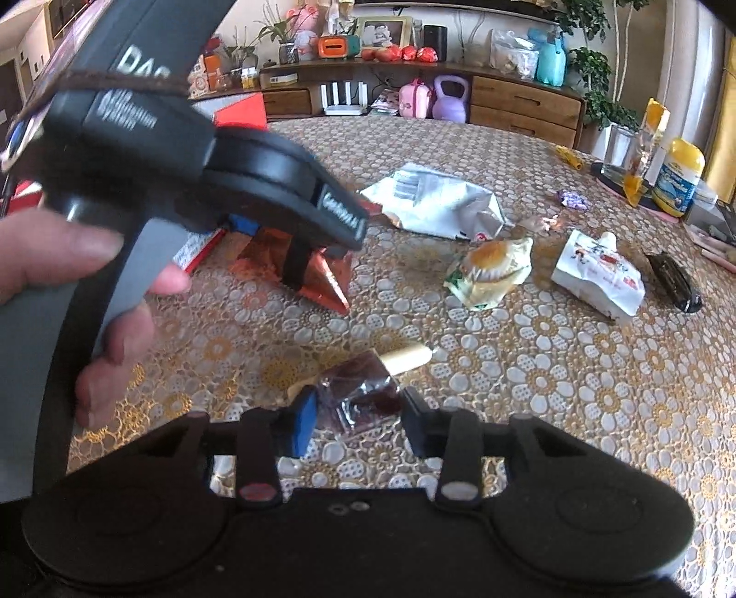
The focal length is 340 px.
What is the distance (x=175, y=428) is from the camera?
0.08 meters

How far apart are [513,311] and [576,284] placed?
53mm

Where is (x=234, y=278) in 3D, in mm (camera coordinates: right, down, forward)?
(-97, -27, 251)

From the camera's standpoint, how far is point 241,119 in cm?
27.4

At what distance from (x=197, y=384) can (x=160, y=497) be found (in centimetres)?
15.0

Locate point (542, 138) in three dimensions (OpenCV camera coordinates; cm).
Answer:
(82.5, -79.5, 124.8)

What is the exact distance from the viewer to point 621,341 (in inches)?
7.55

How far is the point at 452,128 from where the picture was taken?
49.0 centimetres

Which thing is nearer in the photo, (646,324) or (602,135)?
(646,324)

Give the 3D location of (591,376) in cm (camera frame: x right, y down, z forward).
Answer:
(14.5, 3.9, 17.7)

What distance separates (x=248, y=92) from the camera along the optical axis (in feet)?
5.35

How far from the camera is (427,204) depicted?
264mm

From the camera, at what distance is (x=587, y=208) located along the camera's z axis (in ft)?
1.02

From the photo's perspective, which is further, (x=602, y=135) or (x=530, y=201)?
(x=602, y=135)

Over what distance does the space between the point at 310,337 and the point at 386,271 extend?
7.7 cm

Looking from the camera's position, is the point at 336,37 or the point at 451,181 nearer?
the point at 451,181

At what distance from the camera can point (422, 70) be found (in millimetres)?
1352

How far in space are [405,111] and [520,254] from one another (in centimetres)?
158.5

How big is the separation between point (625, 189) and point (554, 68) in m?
1.27

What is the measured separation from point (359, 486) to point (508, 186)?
1.119 ft

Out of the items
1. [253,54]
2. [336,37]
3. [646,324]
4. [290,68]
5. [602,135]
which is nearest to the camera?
[646,324]

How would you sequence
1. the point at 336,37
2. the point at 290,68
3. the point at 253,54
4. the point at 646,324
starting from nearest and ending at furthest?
the point at 646,324, the point at 336,37, the point at 290,68, the point at 253,54

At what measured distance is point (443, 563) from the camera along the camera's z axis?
0.131 feet
